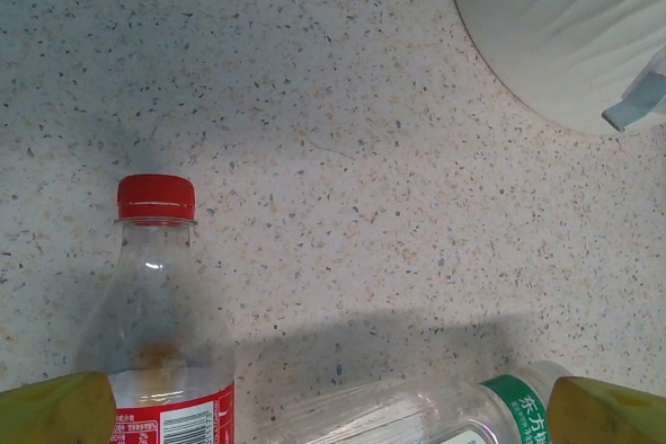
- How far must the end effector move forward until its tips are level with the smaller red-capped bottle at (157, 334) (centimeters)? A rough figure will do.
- Roughly 6 cm.
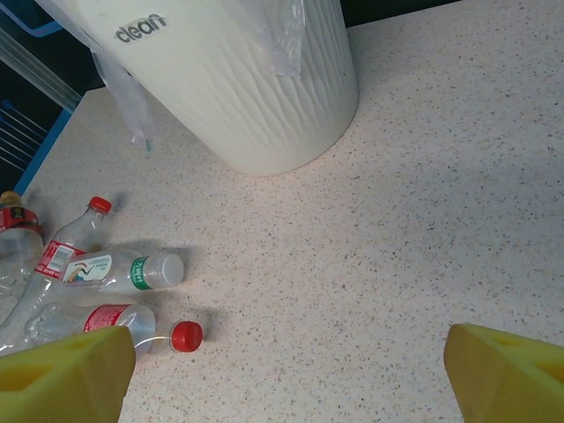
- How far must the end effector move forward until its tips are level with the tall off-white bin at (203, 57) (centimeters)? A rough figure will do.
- Roughly 24 cm.
